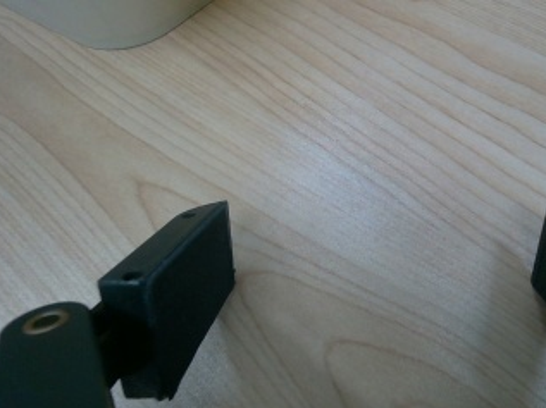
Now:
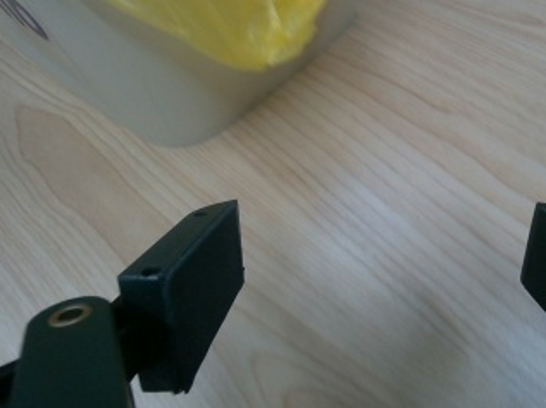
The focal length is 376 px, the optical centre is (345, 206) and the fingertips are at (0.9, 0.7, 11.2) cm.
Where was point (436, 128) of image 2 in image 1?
[402, 15]
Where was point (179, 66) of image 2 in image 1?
out of view
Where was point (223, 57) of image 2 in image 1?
out of view
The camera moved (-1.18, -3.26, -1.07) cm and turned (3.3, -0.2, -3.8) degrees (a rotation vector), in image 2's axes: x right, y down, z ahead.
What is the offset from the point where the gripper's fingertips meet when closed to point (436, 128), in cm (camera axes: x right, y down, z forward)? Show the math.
In image 1: (402, 15)
Lens distortion: small
With the camera's turn undone = (402, 15) rotated by (-3.3, 0.2, 3.8) degrees = (413, 45)
Disparity in y = 45 − 128 = -83 px
Pixels from centre = 45 − 206 = -161 px
Depth = (focal length × move down − pixels from centre × move ahead) ÷ disparity = (376 × (-3.26) − (-161) × (-1.07)) ÷ (-83) = (-1225.76 − 172.27) ÷ (-83) = -1398.03 ÷ (-83) = 16.8 cm
Right of the camera = (x − centre x) × depth ÷ focal length = (436 − 345) × 16.8 ÷ 376 = 4.1 cm
Down from the camera = (y − centre y) × depth ÷ focal length = (128 − 206) × 16.8 ÷ 376 = -3.5 cm
Offset = (right, down, depth) − fingertips = (4.1, -3.5, 16.8) − (0.9, 0.7, 11.2) = (3.2, -4.2, 5.6) cm
Between the fingers? no
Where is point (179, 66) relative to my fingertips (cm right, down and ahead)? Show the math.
In image 1: out of view, so can't triangulate
Depth ≈ 12.2 cm
Right of the camera = (x − centre x) × depth ÷ focal length = (179 − 345) × 12.2 ÷ 376 = -5.4 cm
Down from the camera = (y − centre y) × depth ÷ focal length = (66 − 206) × 12.2 ÷ 376 = -4.5 cm
Offset = (right, down, depth) − fingertips = (-5.4, -4.5, 12.2) − (0.9, 0.7, 11.2) = (-6.3, -5.2, 1.0) cm
Between the fingers? no
